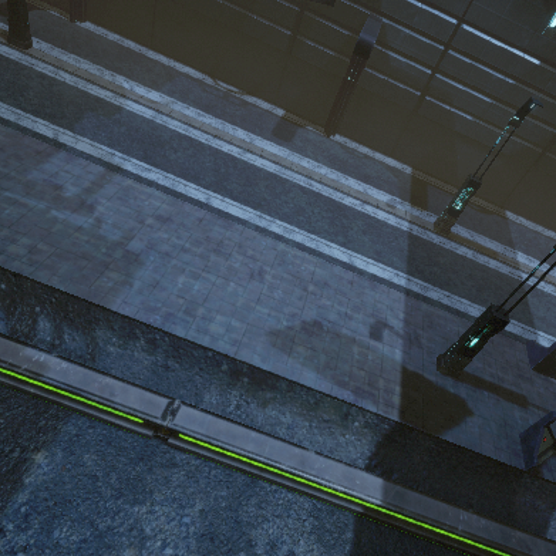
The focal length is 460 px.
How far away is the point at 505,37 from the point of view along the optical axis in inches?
717

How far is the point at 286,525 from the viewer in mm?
9312

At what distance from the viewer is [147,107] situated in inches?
714

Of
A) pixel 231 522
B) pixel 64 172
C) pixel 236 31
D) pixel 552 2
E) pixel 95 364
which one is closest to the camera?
pixel 231 522

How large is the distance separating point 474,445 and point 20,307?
1145 cm

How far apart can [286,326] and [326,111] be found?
13.3m

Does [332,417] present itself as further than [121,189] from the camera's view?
No

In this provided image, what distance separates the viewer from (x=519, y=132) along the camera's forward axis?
1984 centimetres

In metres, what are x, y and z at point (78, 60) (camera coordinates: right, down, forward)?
(-7.66, -8.34, 19.02)

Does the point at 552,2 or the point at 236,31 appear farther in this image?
the point at 236,31

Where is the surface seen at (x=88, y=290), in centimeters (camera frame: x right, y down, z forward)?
(-439, 36, 1096)

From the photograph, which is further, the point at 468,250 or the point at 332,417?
the point at 468,250

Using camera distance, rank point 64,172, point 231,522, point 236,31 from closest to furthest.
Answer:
point 231,522
point 64,172
point 236,31

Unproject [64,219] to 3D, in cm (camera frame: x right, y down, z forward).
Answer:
(-553, -145, 1243)

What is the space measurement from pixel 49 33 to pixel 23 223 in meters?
12.0

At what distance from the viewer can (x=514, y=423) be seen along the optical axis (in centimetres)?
1193

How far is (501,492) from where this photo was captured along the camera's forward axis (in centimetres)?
1093

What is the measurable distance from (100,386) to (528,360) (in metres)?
12.7

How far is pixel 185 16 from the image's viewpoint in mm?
20832

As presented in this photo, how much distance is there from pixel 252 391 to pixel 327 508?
3.17 m

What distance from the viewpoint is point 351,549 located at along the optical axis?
931cm

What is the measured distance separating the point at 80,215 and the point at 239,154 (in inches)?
276

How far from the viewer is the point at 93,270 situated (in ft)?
37.6
